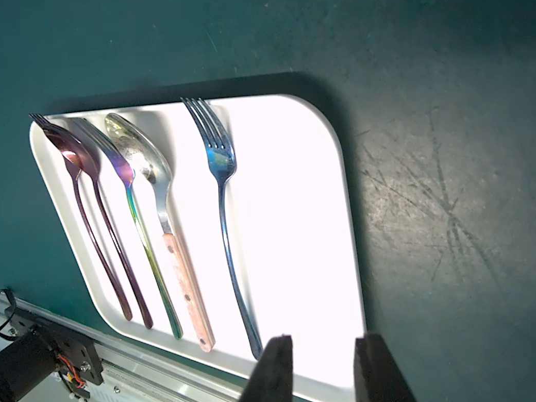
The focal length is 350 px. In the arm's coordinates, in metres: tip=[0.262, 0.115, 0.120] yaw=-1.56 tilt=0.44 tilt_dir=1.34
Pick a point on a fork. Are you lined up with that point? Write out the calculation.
Fork: pixel (222, 163)
Spot straight below the gripper: (410, 200)
Offset right in the image ≈ -0.124 m
Offset up in the image ≈ 0.002 m
Image right, in the arm's axes = (cos(yaw), sin(yaw)) = (cos(-1.56), sin(-1.56)) = (0.011, -1.000)
Image up, in the arm's axes = (-sin(yaw), cos(yaw)) = (1.000, 0.011)
Move = offset right · image right + offset up · image up = -0.124 · (0.011, -1.000) + 0.002 · (1.000, 0.011) = (0.001, 0.124) m
New position = tip + move = (0.262, 0.115) + (0.001, 0.124) = (0.263, 0.239) m
Distance to move = √(0.001² + 0.124²) = 0.124 m
Lined up (within 0.02 m)? 0.124 ≥ 0.02, so no
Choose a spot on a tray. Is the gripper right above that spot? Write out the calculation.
Tray: pixel (287, 191)
Spot straight below the gripper: (410, 200)
Offset right in the image ≈ -0.076 m
Offset up in the image ≈ -0.009 m (measured in the arm's xy plane; from this camera angle, the point appears above the landing spot)
Image right, in the arm's axes = (cos(yaw), sin(yaw)) = (cos(-1.56), sin(-1.56)) = (0.011, -1.000)
Image up, in the arm's axes = (-sin(yaw), cos(yaw)) = (1.000, 0.011)
Move = offset right · image right + offset up · image up = -0.076 · (0.011, -1.000) + (-0.009) · (1.000, 0.011) = (-0.010, 0.076) m
New position = tip + move = (0.262, 0.115) + (-0.010, 0.076) = (0.252, 0.191) m
Distance to move = √((-0.010)² + 0.076²) = 0.077 m
Lined up (within 0.02 m)? 0.077 ≥ 0.02, so no
